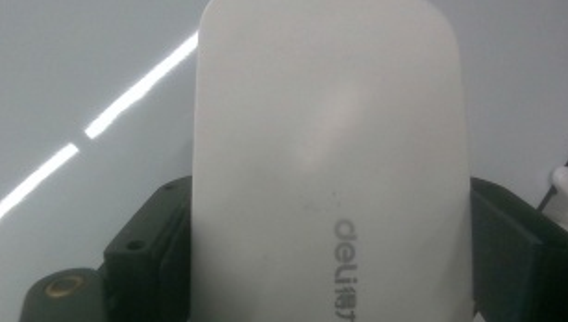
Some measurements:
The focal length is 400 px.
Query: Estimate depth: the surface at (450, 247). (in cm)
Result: 8.7 centimeters
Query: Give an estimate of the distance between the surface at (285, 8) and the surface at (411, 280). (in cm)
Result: 6.6 centimeters
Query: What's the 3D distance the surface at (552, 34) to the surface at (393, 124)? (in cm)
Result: 17.7 centimeters
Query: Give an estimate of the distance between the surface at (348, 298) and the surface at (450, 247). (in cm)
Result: 2.6 centimeters
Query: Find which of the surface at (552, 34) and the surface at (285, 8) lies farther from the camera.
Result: the surface at (552, 34)
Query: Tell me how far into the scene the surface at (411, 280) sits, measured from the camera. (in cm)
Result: 8.4 centimeters
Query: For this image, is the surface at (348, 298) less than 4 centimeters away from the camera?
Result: nope
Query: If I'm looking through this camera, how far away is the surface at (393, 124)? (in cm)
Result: 8.9 centimeters
